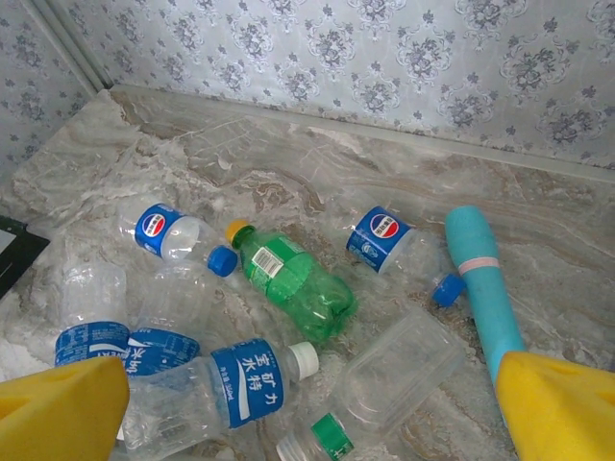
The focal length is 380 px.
Operator: To give the green bottle located at x=293, y=282 more sideways clearance from the teal tube, which way should the green bottle located at x=293, y=282 be slid in the image, right or left?
Robot: left
Operator: Starting from the centre of the picture, which direction leads away from the teal tube, right or left?
Robot: left
